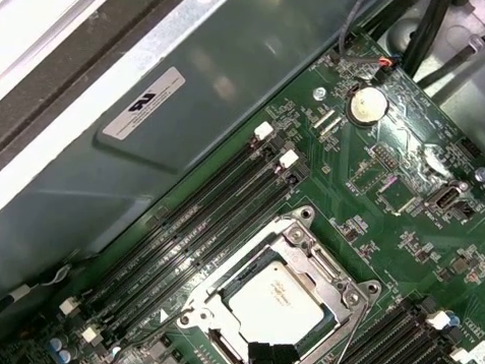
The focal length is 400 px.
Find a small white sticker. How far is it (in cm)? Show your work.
Position in the image: (171, 81)
Opposite edges: (110, 136), (179, 73)
Size in the image = √((179 − 110)² + (136 − 73)²) = 93 px
True size ≈ 3.0 cm
Depth = focal length × true size ÷ size in the image = 400 × 3.0 ÷ 93 = 12.9 cm
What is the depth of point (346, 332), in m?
0.225
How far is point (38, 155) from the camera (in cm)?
9.1
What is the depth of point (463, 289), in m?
0.221
